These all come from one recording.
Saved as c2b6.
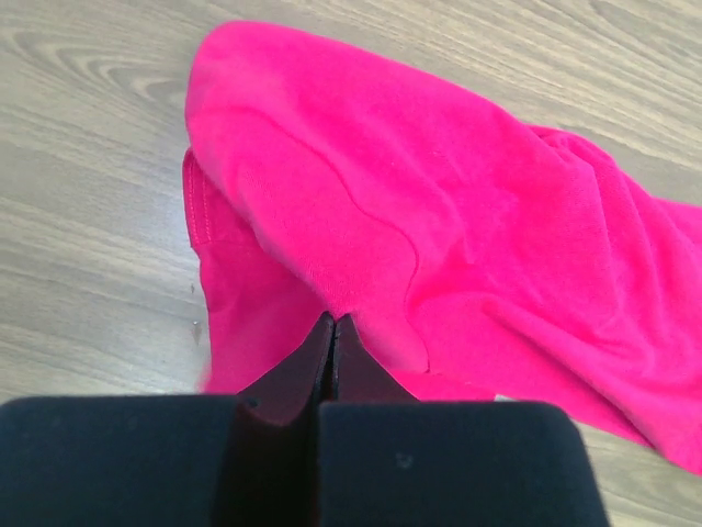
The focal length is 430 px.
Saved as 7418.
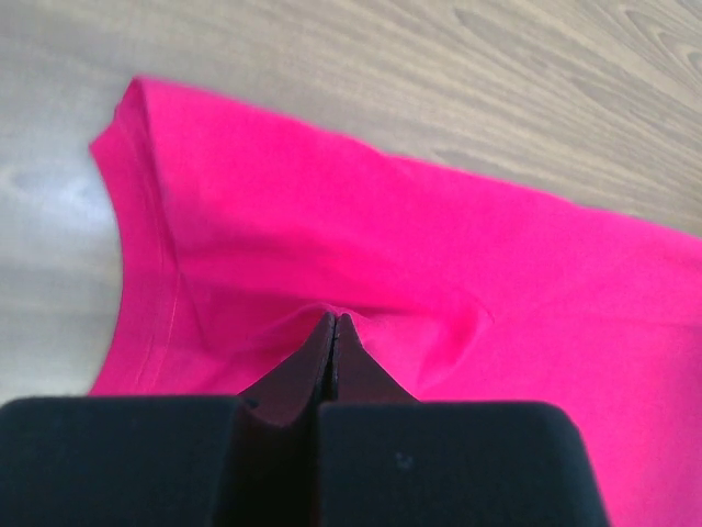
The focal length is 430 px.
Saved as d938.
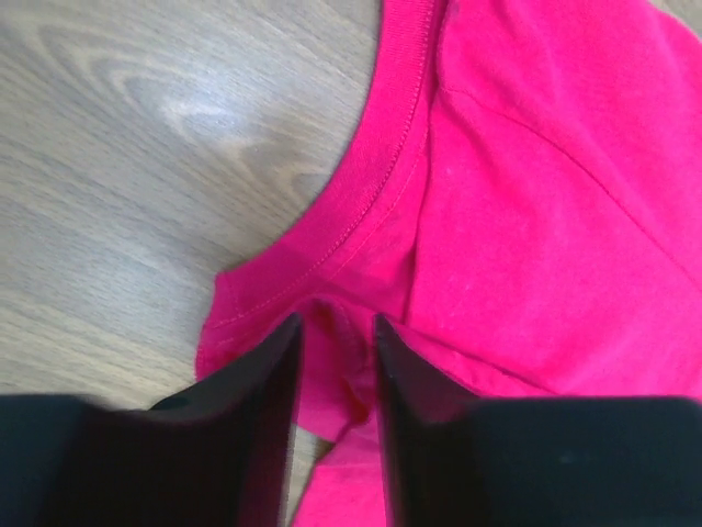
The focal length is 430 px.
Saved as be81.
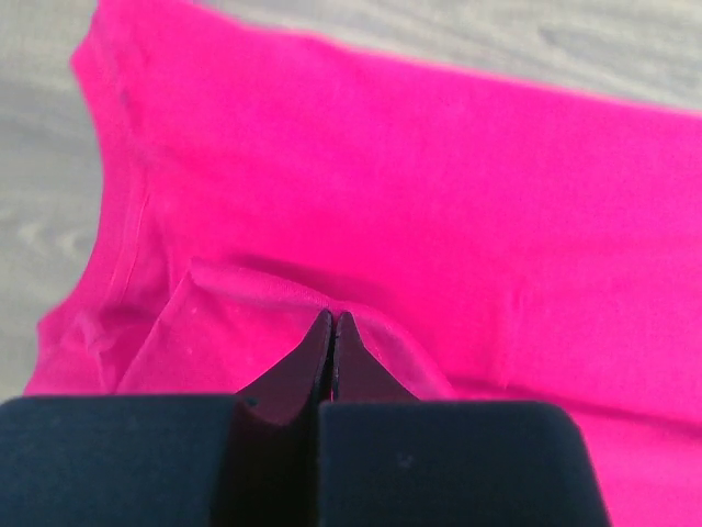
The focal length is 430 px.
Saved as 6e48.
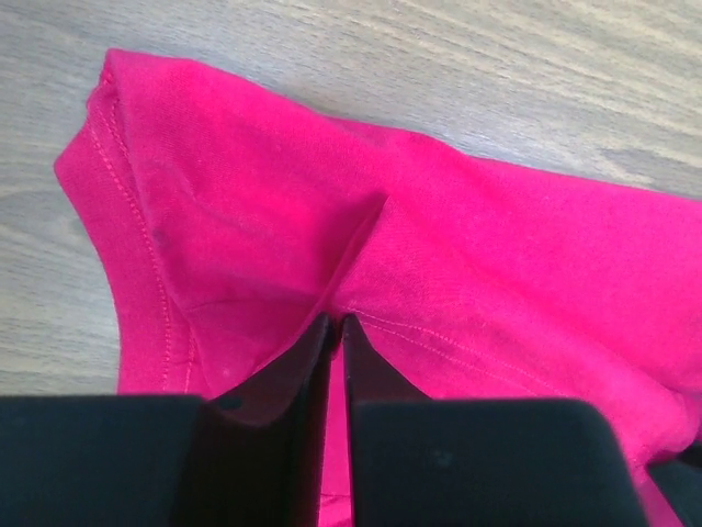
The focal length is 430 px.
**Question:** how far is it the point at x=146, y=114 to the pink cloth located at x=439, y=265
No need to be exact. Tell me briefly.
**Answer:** ~4 inches

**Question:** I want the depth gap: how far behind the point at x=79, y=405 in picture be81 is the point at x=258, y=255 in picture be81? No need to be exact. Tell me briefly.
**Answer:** Around 8 inches, I think.

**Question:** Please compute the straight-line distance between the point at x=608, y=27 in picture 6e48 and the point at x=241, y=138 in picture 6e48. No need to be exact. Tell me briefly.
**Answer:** Estimated: 6 inches.

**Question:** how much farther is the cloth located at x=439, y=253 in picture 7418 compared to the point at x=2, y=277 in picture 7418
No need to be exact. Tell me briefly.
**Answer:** Estimated 4 inches.

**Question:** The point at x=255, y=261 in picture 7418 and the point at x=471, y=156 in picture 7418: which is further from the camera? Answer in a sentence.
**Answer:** It would be the point at x=471, y=156 in picture 7418.

